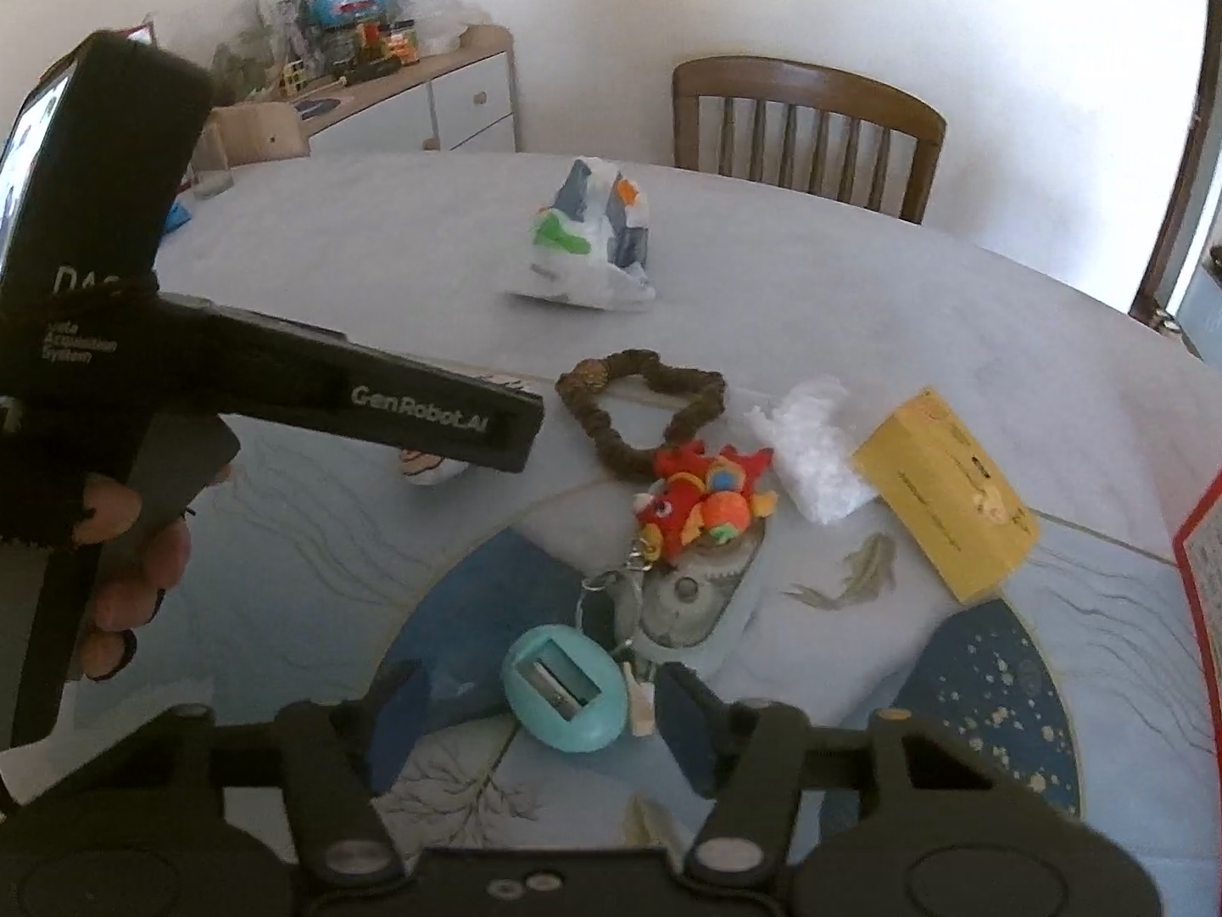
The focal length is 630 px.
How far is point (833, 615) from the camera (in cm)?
19.9
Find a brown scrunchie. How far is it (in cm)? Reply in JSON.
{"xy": [584, 383], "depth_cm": 26.2}
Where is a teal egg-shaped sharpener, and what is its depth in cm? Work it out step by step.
Pixel: (566, 689)
Edge pixels: (516, 640), (614, 738)
Span in the image = √((614 - 516)² + (738 - 640)²) = 139 px
Real span ≈ 3.9 cm
Distance = focal length × real span / span in the image = 630 × 3.9 / 139 = 17.7 cm
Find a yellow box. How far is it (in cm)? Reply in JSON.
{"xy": [923, 459], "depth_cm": 18.6}
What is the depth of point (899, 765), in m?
0.07
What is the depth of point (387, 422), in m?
0.14
